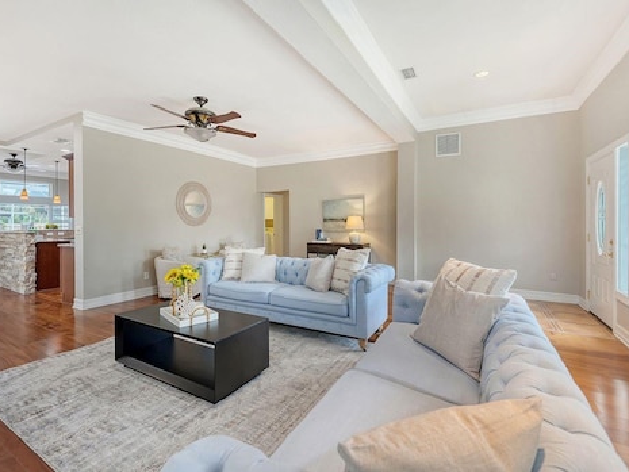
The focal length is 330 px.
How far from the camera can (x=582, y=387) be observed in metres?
2.65

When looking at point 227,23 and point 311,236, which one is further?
point 311,236

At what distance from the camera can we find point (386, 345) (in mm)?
2105

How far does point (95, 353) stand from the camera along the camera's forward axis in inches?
112

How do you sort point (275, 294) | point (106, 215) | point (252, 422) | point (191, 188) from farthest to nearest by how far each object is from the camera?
point (191, 188), point (106, 215), point (275, 294), point (252, 422)

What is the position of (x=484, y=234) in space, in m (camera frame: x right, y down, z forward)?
(2.58, -0.02, 5.37)

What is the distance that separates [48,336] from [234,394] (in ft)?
8.12

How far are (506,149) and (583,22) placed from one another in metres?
2.26

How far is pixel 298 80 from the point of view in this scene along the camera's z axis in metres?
3.64

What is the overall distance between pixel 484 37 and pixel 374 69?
97 cm

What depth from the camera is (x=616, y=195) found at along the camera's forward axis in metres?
3.82

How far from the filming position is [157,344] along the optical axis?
9.10 ft

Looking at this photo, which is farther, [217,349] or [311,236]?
[311,236]

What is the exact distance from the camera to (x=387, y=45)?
3188mm

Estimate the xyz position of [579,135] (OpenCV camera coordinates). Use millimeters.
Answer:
(3526, -1348, 4817)

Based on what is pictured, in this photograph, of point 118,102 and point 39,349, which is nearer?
point 39,349

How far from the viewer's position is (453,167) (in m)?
5.50

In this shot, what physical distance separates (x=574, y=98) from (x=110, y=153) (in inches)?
256

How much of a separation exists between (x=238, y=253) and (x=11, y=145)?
5.24 m

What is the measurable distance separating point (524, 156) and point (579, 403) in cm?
504

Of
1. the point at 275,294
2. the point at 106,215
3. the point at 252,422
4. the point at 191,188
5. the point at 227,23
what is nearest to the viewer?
the point at 252,422

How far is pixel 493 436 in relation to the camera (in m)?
0.69

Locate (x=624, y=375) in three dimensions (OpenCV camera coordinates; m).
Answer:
(2.39, 1.09, 2.83)
